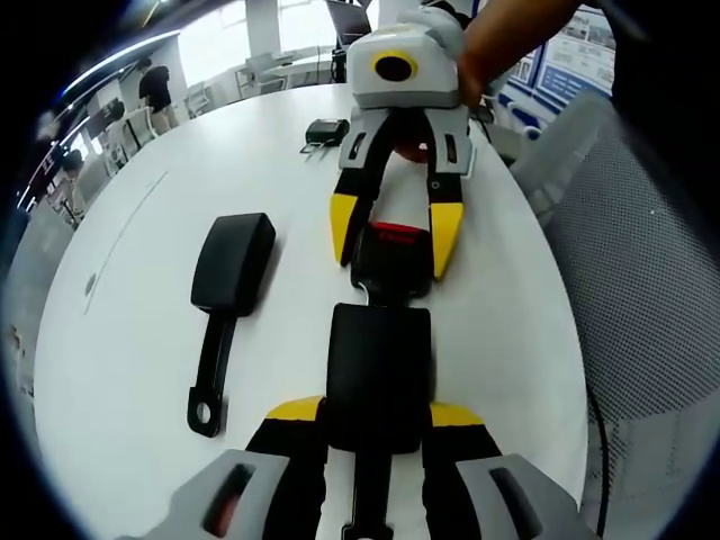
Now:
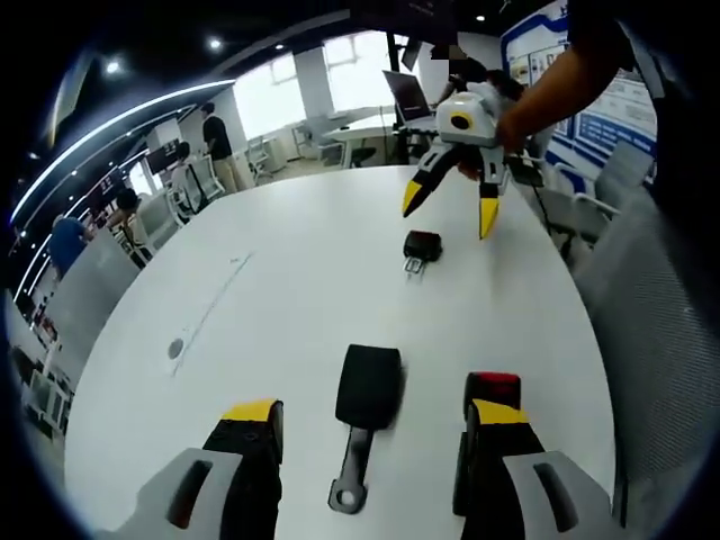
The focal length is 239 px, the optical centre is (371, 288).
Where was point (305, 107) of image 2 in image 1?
[251, 49]
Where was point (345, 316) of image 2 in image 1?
[231, 203]
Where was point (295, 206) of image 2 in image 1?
[214, 127]
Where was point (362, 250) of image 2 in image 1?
[265, 146]
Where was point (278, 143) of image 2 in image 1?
[219, 87]
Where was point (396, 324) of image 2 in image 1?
[281, 201]
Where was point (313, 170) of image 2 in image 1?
hidden
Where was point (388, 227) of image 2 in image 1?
[298, 126]
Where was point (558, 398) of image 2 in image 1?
[497, 286]
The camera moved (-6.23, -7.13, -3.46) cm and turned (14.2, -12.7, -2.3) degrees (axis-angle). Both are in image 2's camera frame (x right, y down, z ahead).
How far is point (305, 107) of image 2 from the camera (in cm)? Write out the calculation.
Match in image 1: (251, 49)
Lens distortion: too large to triangulate
Estimated depth ≈ 340.4 cm
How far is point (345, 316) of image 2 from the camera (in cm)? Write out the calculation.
Match in image 1: (231, 203)
Lens distortion: too large to triangulate
Estimated depth ≈ 28.6 cm
